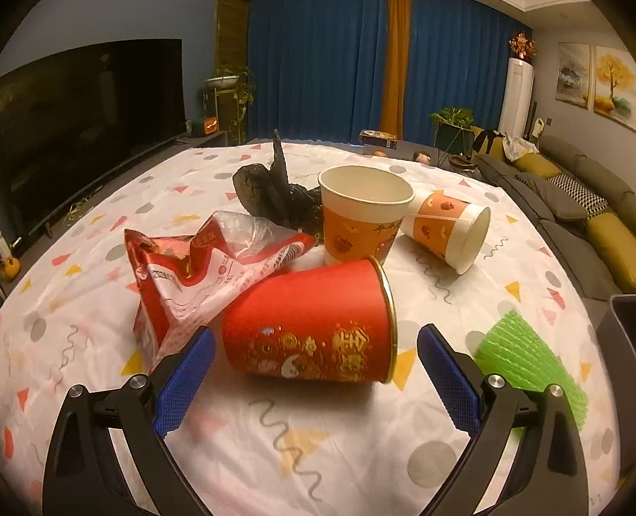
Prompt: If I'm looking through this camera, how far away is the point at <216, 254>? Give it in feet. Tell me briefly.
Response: 0.5 ft from the camera.

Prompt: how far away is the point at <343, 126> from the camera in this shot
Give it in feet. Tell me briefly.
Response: Around 9.0 ft.

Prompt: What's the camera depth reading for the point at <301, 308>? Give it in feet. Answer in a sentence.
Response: The point at <301, 308> sits about 0.4 ft away.

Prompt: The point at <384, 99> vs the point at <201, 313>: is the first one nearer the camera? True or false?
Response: false

